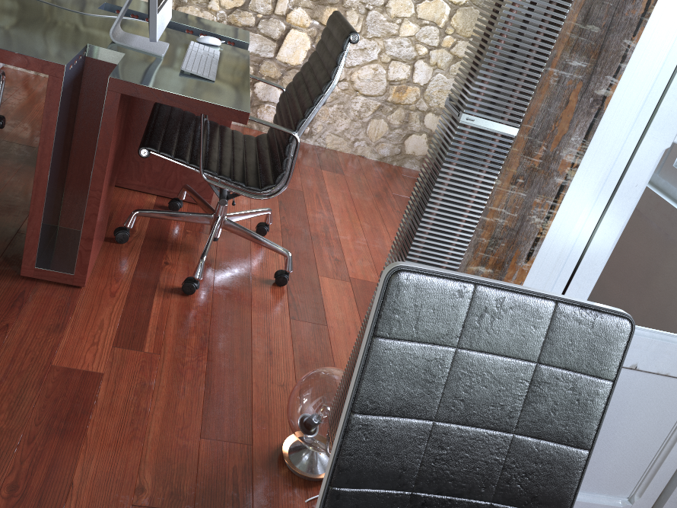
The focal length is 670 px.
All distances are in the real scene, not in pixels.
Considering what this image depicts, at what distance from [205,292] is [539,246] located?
1.42 m

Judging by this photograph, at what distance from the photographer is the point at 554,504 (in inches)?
45.0

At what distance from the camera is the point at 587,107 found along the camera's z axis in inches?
48.1

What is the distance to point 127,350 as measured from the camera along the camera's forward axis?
206 cm

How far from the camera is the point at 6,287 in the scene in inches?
84.4

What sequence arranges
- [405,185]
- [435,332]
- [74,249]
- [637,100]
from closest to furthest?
[435,332]
[637,100]
[74,249]
[405,185]

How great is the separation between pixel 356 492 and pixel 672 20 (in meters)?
0.97

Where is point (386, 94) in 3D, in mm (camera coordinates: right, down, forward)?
(302, -1014, 4217)

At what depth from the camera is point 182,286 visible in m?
2.40

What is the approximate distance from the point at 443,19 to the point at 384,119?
2.36 ft

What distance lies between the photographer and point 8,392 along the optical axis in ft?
5.84

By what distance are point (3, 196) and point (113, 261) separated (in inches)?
22.3

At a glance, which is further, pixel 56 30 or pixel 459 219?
pixel 56 30

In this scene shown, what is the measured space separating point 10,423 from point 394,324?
3.86ft

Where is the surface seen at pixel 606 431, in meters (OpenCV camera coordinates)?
(0.65, 0.43, 1.67)

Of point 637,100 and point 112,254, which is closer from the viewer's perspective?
point 637,100

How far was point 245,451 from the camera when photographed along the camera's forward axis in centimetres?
186

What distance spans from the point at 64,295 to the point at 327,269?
1.10 m

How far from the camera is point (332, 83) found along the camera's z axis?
2.23m

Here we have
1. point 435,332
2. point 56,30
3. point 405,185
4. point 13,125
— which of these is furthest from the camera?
point 405,185

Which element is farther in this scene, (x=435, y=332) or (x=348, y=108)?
(x=348, y=108)

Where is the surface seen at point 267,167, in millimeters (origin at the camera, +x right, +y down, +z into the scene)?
(-262, -320, 2468)

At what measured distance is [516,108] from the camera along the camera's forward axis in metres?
1.23
